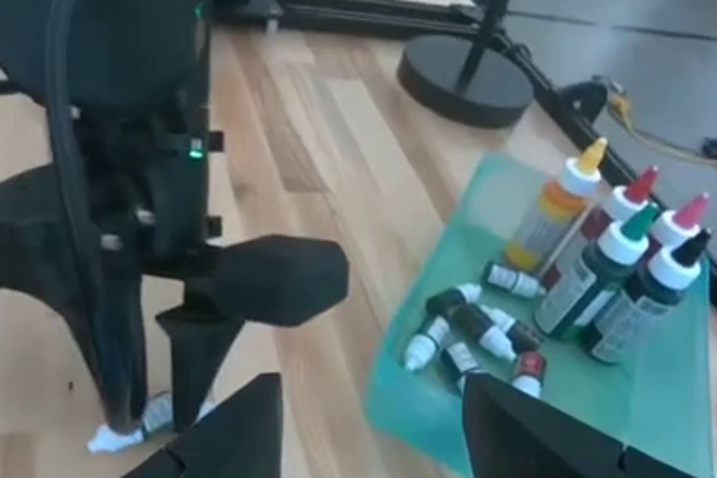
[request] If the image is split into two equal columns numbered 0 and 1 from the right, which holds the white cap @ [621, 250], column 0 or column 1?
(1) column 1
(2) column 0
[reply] (2) column 0
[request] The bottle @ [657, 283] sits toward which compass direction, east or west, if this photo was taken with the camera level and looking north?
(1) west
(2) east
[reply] (2) east
